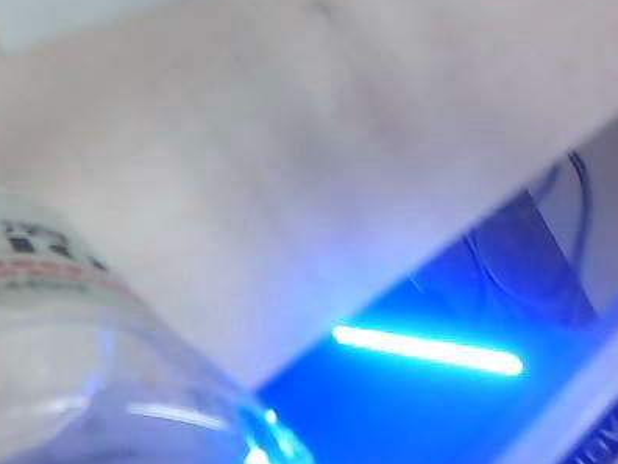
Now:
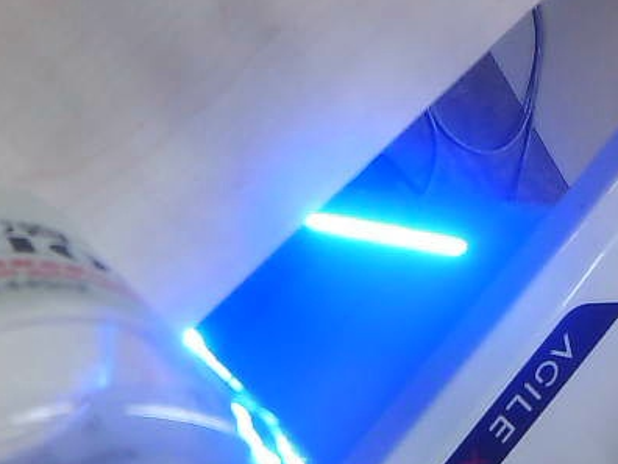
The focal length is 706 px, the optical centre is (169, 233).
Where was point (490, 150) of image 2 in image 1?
[538, 300]
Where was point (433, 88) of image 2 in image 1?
[503, 189]
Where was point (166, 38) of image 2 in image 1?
[298, 124]
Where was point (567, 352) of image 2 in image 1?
[616, 435]
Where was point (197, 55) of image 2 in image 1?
[320, 140]
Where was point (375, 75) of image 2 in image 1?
[457, 173]
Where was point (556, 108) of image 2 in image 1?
[602, 269]
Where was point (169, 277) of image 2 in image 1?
[280, 313]
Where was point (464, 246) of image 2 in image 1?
[517, 361]
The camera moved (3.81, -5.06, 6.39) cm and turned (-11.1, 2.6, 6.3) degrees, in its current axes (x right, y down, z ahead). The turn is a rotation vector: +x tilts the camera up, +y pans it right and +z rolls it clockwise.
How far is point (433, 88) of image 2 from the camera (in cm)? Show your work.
In image 1: (503, 189)
Lens distortion: small
With the camera's turn undone = (503, 189) rotated by (11.1, -2.6, -6.3) degrees = (461, 15)
Disparity in y = 15 - 88 = -73 px
Pixels from centre = 15 - 233 = -218 px
Depth = (focal length * move down - pixels from centre * move ahead) / disparity = (706 * (-5.06) - (-218) * 6.39) / (-73) = (-3572.36 - (-1393.02)) / (-73) = -2179.34 / (-73) = 29.9 cm
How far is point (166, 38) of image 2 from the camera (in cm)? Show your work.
In image 1: (298, 124)
Lens distortion: small
With the camera's turn undone = (298, 124) rotated by (11.1, -2.6, -6.3) degrees = (250, -33)
Disparity in x = 250 - 166 = 84 px
Pixels from centre = 250 - 169 = 81 px
Depth = (focal length * move right - pixels from centre * move ahead) / disparity = (706 * 3.81 - 81 * 6.39) / 84 = (2689.86 - 517.59) / 84 = 2172.27 / 84 = 25.9 cm
